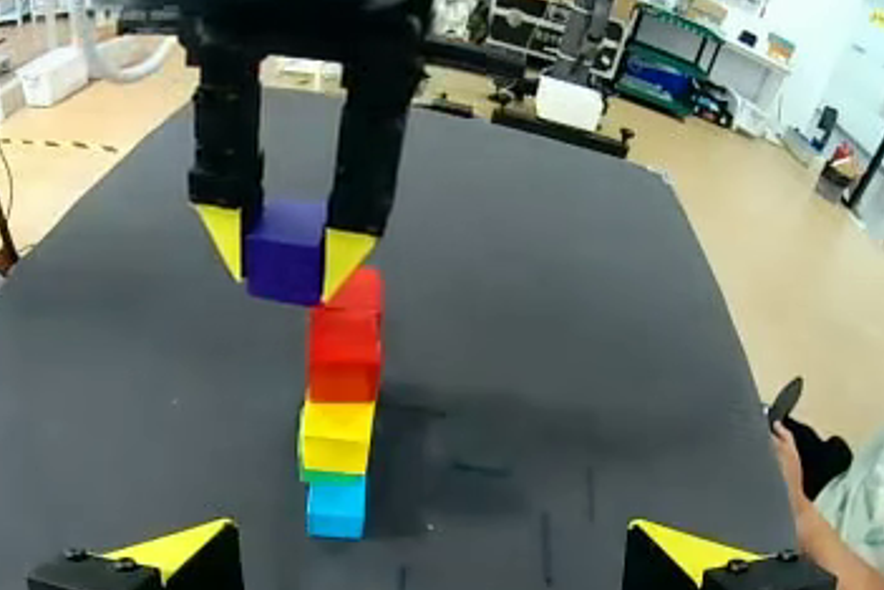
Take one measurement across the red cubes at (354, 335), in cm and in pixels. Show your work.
True span ≈ 2.9 cm
Endpoints: (311, 335), (379, 335)
Span in the image = 379 - 311 = 68 px
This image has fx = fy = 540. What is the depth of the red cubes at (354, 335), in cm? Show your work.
Depth = focal length · true span / span in the image = 540 · 2.9 / 68 = 23.0 cm
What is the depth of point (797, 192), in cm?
287.4
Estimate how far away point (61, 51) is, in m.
2.046
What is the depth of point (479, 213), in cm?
52.8
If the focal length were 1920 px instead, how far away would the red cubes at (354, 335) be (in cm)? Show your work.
Depth = focal length · true span / span in the image = 1920 · 2.9 / 68 = 81.9 cm
